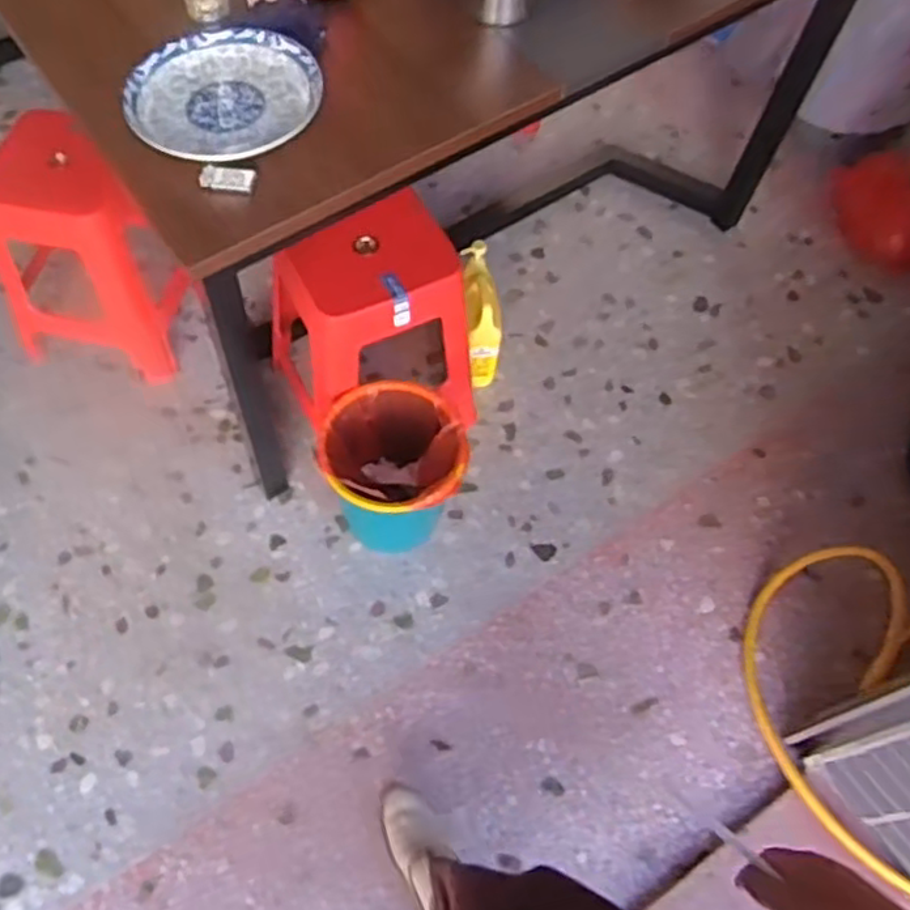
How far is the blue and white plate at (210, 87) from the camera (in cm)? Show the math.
Opposite edges: (121, 95), (323, 95)
Actual span ~ 27.9 cm
Span in pixels = 323 - 121 = 202 px
Focal length ~ 800 px
Distance from the camera = focal length * actual span / span in pixels = 800 * 27.9 / 202 = 110.5 cm
